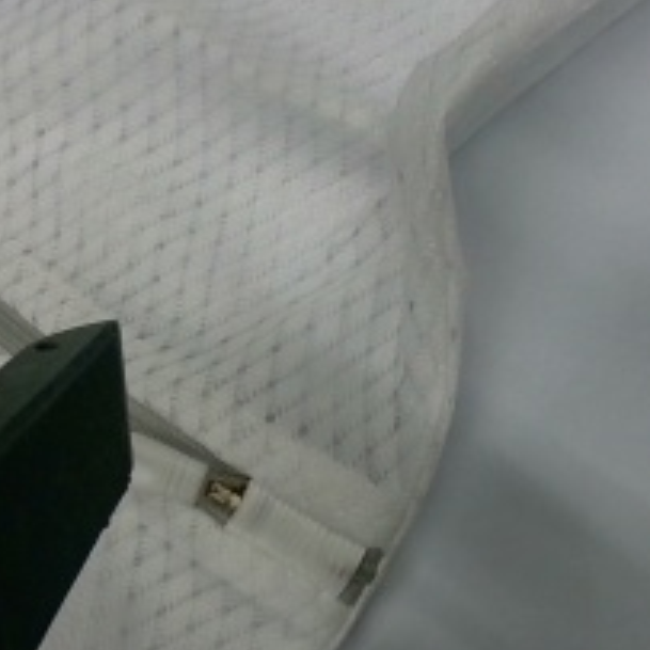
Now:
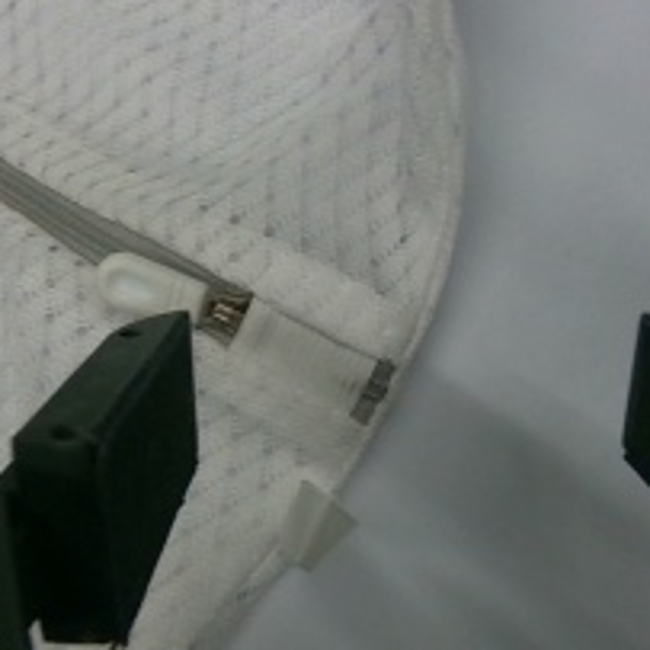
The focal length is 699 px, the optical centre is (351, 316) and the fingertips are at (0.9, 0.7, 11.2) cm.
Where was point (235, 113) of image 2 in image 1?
[242, 284]
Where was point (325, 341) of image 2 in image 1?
[317, 526]
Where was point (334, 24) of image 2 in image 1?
[342, 200]
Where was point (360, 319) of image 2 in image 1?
[353, 508]
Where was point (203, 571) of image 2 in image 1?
out of view
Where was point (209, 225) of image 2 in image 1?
[212, 408]
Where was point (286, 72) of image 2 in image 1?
[294, 244]
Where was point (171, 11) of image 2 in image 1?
[187, 178]
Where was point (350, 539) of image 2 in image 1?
out of view
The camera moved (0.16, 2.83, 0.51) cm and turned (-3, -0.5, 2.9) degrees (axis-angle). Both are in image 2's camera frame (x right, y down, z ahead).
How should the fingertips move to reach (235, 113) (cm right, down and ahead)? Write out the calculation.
Match in image 1: (242, 284)
Lens distortion: small
Without the rotation = (242, 284) rotated by (3, 0.5, -2.9) degrees = (245, 253)
Shift in y = 253 - 113 = 140 px
Pixels from centre = 253 - 316 = -63 px
Depth = (focal length * move down - pixels from centre * move ahead) / shift = (699 * 2.83 - (-63) * 0.51) / 140 = (1978.17 - (-32.13)) / 140 = 2010.3 / 140 = 14.4 cm
Right of the camera = (x - centre x) * depth / focal length = (235 - 351) * 14.4 / 699 = -2.4 cm
Down from the camera = (y - centre y) * depth / focal length = (113 - 316) * 14.4 / 699 = -4.2 cm
Offset = (right, down, depth) - fingertips = (-2.4, -4.2, 14.4) - (0.9, 0.7, 11.2) = (-3.3, -4.9, 3.2) cm
Between the fingers? no
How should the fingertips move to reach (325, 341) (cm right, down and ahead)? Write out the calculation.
Match in image 1: (317, 526)
Lens distortion: small
Without the rotation = (317, 526) rotated by (3, 0.5, -2.9) degrees = (333, 488)
Shift in y = 488 - 341 = 147 px
Pixels from centre = 488 - 316 = 172 px
Depth = (focal length * move down - pixels from centre * move ahead) / shift = (699 * 2.83 - 172 * 0.51) / 147 = (1978.17 - 87.72) / 147 = 1890.45 / 147 = 12.9 cm
Right of the camera = (x - centre x) * depth / focal length = (325 - 351) * 12.9 / 699 = -0.5 cm
Down from the camera = (y - centre y) * depth / focal length = (341 - 316) * 12.9 / 699 = 0.5 cm
Offset = (right, down, depth) - fingertips = (-0.5, 0.5, 12.9) - (0.9, 0.7, 11.2) = (-1.4, -0.2, 1.7) cm
Between the fingers? no
